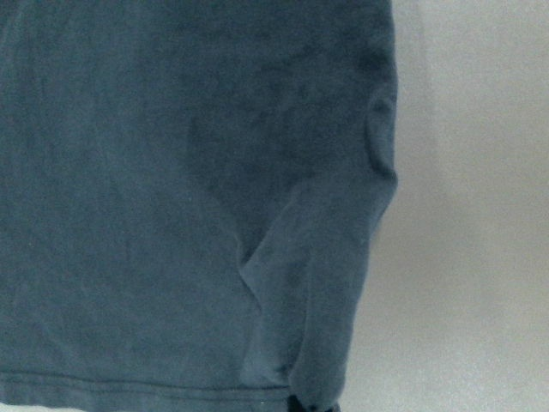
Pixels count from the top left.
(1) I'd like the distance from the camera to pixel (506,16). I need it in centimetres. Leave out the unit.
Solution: 17.4
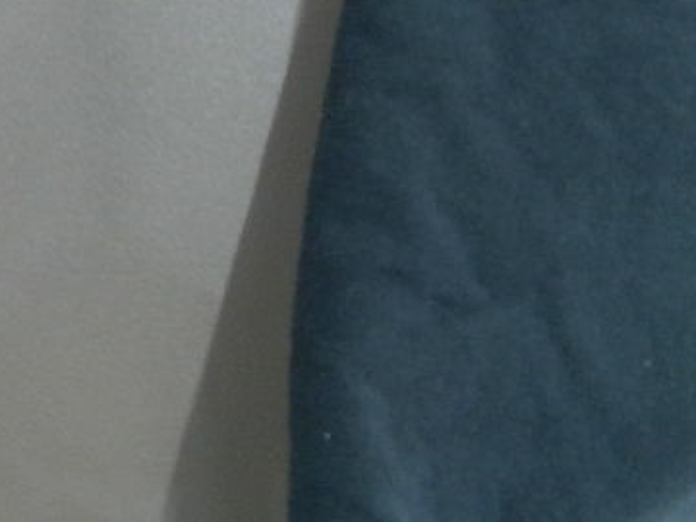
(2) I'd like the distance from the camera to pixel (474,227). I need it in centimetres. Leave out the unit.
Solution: 16.6
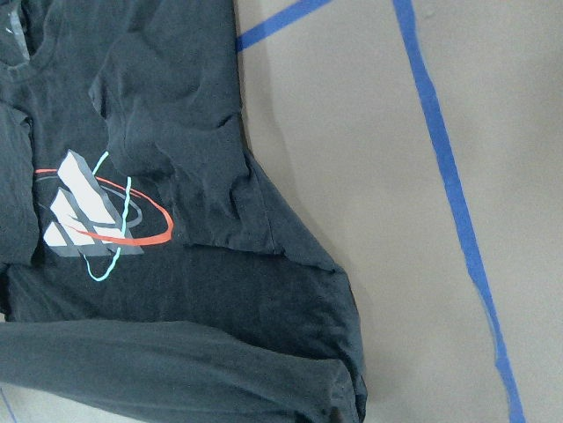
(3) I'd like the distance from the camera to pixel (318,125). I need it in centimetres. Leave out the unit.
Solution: 27.5
